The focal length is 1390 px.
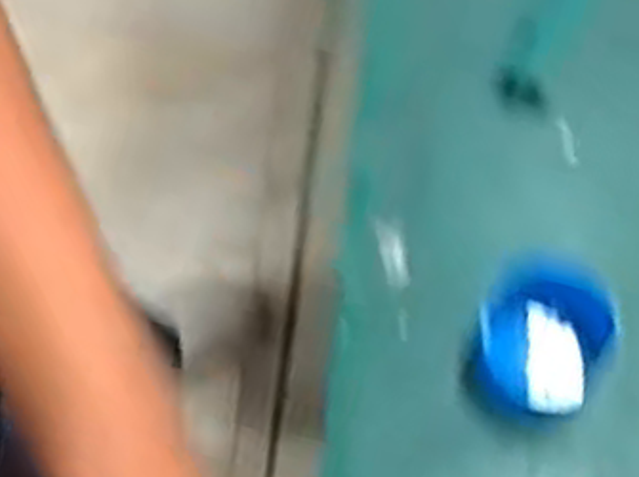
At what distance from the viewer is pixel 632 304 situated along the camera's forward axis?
0.729 metres

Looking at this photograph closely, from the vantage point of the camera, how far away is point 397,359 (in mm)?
707

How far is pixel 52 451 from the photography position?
0.391m

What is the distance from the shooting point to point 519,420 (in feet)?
2.310

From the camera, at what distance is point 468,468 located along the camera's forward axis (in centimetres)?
69.8

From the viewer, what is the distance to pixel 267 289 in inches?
59.39

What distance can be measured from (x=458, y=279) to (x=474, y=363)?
0.044 meters

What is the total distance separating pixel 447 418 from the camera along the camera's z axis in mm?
706

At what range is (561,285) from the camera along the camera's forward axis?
0.679 metres

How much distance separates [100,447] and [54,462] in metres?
0.013

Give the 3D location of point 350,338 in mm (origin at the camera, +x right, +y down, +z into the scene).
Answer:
(16, 51, 719)

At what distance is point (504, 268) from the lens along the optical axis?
707 mm

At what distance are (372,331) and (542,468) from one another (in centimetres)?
10.9

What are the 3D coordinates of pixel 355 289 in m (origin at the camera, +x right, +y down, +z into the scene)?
(0.019, 0.026, 0.727)

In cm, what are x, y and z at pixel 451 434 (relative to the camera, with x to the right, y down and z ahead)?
(6.6, 9.7, 70.4)
